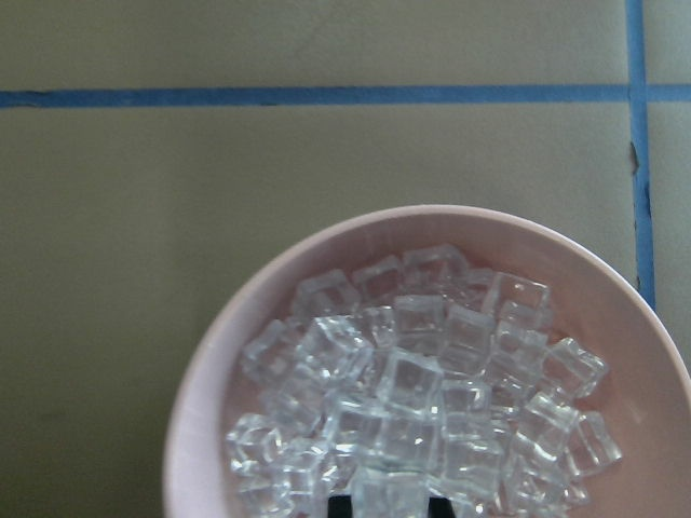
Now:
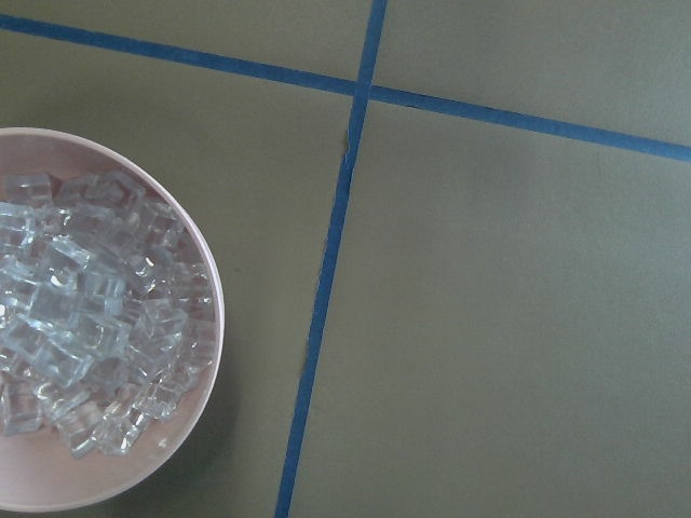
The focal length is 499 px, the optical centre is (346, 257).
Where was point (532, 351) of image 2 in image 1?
out of view
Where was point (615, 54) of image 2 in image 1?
out of view
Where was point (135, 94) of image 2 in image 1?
[379, 152]
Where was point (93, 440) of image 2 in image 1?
out of view
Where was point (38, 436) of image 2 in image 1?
out of view
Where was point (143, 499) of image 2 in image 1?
out of view
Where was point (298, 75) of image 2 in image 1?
[562, 89]
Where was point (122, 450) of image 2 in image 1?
out of view
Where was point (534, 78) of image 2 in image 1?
out of view
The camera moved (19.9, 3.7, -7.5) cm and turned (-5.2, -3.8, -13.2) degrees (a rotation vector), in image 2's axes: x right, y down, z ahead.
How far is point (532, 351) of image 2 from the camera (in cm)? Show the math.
In image 1: out of view, so can't triangulate
Depth ≈ 36.0 cm
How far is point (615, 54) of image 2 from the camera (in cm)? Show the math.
In image 1: out of view, so can't triangulate
Depth ≈ 34.8 cm
